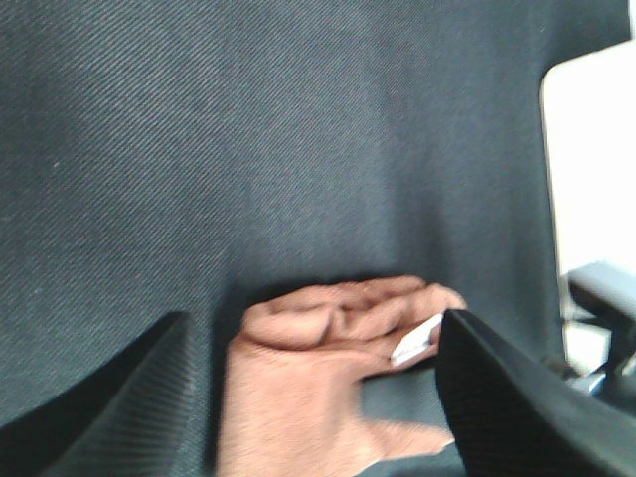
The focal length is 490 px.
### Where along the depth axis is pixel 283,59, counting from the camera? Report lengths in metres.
0.27 m

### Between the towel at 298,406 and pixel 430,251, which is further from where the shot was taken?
pixel 430,251

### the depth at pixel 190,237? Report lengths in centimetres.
23 cm

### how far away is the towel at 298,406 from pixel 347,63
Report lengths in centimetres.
20 cm

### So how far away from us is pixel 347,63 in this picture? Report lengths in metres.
0.30 m

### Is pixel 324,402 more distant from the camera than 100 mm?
yes

